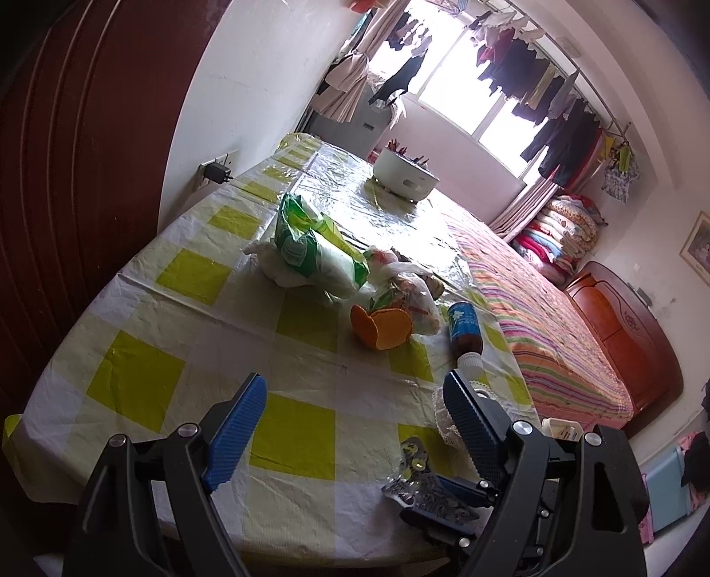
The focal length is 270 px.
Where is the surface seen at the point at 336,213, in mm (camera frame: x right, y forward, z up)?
(-33, 465, 155)

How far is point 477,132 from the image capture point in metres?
2.303

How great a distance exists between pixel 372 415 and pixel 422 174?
30.30 inches

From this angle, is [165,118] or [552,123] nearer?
[165,118]

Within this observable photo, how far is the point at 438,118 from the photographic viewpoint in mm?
2237

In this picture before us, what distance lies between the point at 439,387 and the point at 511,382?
0.183 meters

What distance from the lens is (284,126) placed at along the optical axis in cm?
118.5

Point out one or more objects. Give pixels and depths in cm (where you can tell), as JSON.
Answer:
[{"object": "green-white wrapper", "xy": [310, 248], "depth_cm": 21.1}, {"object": "table", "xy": [177, 355], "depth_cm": 15.4}, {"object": "orange peel", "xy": [381, 326], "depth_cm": 25.4}, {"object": "striped bed", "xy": [554, 337]}, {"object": "brown bottle", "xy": [464, 328], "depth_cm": 32.2}, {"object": "filled plastic bag", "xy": [412, 292], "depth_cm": 28.5}]

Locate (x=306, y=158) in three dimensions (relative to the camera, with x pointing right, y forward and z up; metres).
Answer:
(-0.128, 0.649, 0.379)

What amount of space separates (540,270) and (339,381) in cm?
287.6

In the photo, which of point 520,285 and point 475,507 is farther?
point 520,285

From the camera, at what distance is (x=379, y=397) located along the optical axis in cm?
22.3

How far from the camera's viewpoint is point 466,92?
2033 millimetres

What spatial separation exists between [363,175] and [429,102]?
2.202 m

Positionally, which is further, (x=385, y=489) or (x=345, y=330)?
(x=345, y=330)

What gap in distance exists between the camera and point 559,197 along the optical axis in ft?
7.518

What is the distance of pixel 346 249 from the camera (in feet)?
0.943

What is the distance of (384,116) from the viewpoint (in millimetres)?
1780
